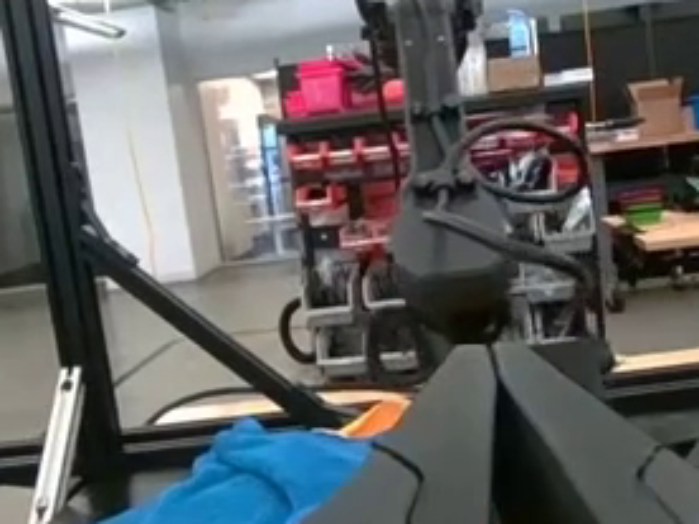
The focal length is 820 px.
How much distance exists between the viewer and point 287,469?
2.079 ft

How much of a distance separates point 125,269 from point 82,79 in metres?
4.504

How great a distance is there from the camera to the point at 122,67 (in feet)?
16.046

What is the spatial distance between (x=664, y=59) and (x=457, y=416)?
4207 mm

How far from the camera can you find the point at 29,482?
31.76 inches

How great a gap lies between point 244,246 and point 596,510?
16.212 ft

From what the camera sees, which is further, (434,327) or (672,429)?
(672,429)

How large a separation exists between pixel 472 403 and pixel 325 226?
2.372m

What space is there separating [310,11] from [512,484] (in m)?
4.950

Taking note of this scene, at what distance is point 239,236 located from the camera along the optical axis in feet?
16.235

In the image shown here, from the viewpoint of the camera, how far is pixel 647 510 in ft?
0.203

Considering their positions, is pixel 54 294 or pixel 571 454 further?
pixel 54 294

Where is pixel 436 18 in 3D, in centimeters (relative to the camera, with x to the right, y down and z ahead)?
(6.4, -17.5, 58.1)

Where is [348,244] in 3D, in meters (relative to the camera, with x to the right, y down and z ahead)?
(0.002, -0.052, 2.336)

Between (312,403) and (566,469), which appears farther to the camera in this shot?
(312,403)

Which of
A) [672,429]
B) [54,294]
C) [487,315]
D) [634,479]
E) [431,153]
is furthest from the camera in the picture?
[54,294]

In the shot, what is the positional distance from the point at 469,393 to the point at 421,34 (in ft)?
1.702

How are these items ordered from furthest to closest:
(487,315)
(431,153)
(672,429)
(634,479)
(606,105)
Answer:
(606,105) → (672,429) → (431,153) → (487,315) → (634,479)

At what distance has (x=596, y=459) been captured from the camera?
0.071 meters

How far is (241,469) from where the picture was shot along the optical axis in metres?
0.676

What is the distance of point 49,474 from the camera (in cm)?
71.4

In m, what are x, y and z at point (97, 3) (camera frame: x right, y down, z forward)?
(-1.460, -1.512, 4.841)

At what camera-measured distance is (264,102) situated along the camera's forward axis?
4866mm
